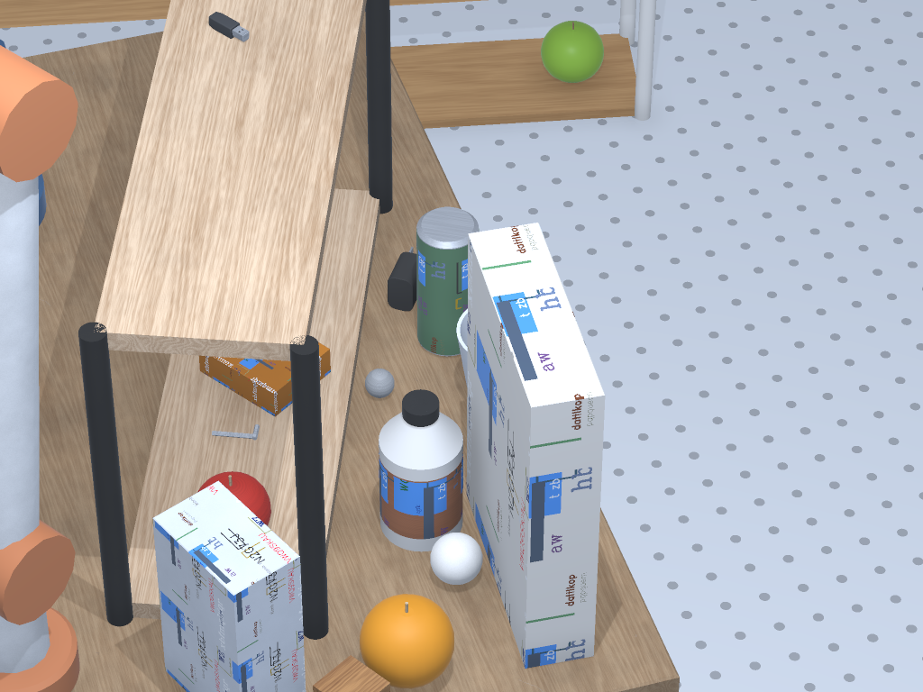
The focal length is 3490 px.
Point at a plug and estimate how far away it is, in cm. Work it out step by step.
Location: (403, 282)
Edges: (402, 252), (402, 310)
Apparent size = 310 - 252 = 58 px
Real size ≈ 5.1 cm
Depth = focal length × real size / apparent size = 3490 × 5.1 / 58 = 306.9 cm
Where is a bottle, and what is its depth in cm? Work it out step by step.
Location: (420, 474)
Edges: (379, 470), (462, 470)
Apparent size = 462 - 379 = 83 px
Real size ≈ 6.7 cm
Depth = focal length × real size / apparent size = 3490 × 6.7 / 83 = 281.7 cm
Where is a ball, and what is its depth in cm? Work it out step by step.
Location: (456, 559)
Edges: (456, 532), (456, 584)
Apparent size = 584 - 532 = 52 px
Real size ≈ 4.2 cm
Depth = focal length × real size / apparent size = 3490 × 4.2 / 52 = 281.9 cm
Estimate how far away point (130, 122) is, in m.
3.270
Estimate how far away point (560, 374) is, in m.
2.604
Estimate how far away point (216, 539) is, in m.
2.640
